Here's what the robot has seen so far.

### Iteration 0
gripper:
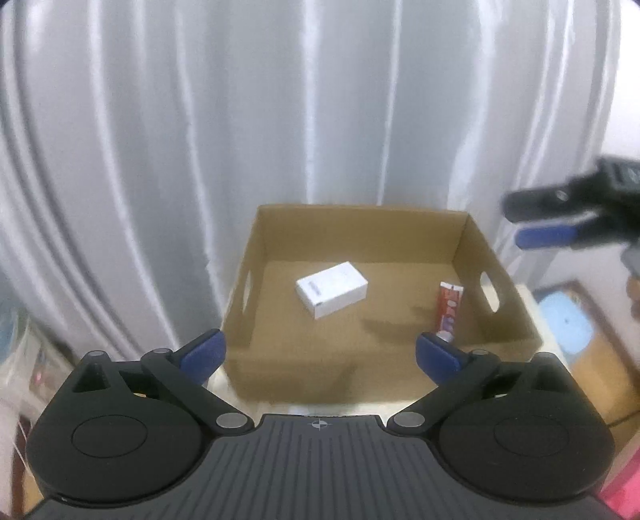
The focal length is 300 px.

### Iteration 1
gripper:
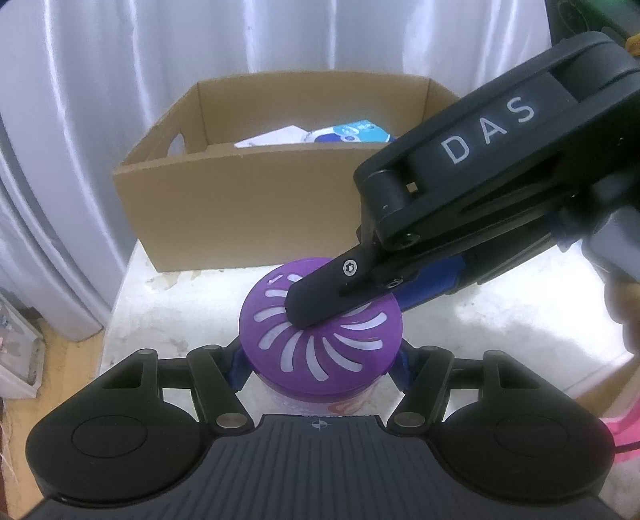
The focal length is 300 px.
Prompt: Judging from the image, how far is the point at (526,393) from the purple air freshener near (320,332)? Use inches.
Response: 3.1 inches

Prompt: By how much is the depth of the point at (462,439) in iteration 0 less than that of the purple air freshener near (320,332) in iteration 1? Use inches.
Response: 2.5 inches

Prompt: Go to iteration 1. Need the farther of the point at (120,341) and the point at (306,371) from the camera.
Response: The point at (120,341)

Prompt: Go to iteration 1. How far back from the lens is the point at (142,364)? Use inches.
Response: 3.2 inches

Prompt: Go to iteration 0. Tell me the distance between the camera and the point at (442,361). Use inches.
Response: 4.3 inches

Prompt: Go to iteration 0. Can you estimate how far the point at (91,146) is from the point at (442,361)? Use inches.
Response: 23.1 inches

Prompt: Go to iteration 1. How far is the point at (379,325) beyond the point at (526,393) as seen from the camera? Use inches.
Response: 2.1 inches

